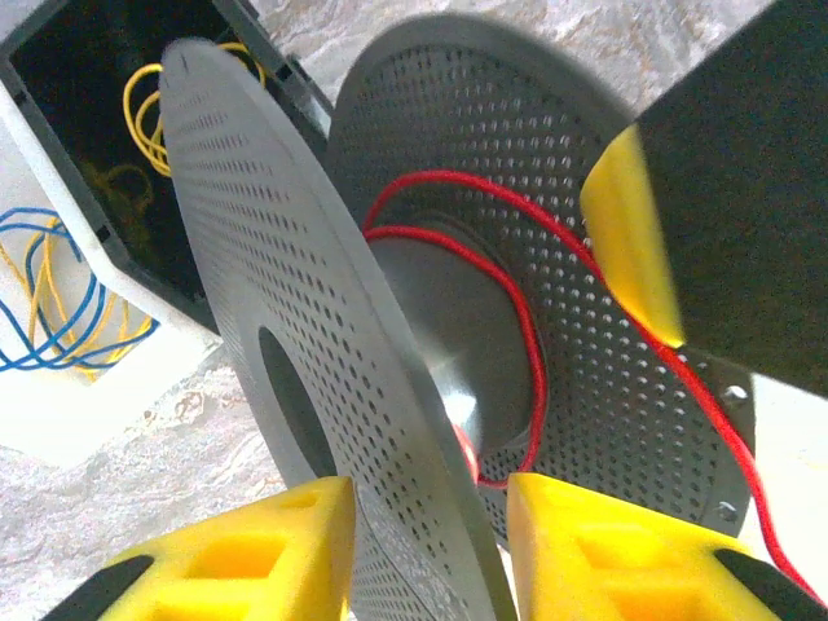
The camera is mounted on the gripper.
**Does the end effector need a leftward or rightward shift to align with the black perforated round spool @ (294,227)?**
Left

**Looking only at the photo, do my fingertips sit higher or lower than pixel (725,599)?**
Higher

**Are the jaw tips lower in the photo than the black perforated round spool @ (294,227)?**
Yes

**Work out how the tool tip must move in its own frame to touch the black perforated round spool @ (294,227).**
Left 2.2 centimetres, up 4.8 centimetres, forward 1.2 centimetres

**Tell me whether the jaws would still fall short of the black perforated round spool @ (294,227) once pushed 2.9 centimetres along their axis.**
No

